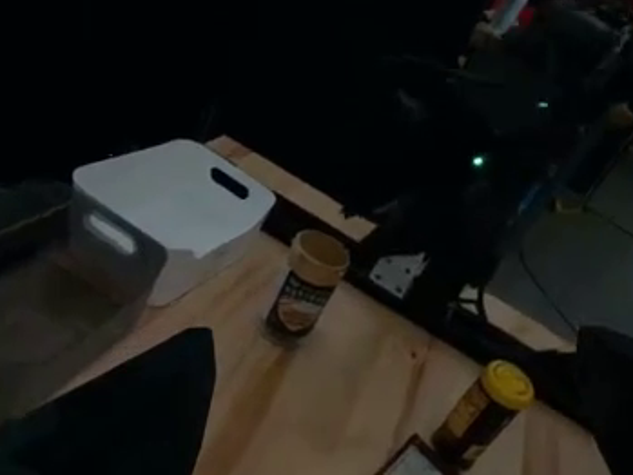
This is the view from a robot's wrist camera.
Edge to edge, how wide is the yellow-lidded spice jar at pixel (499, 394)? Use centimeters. 4.7 cm
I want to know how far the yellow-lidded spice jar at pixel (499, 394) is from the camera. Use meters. 0.526 m
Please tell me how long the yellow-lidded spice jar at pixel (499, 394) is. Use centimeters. 11.4 cm
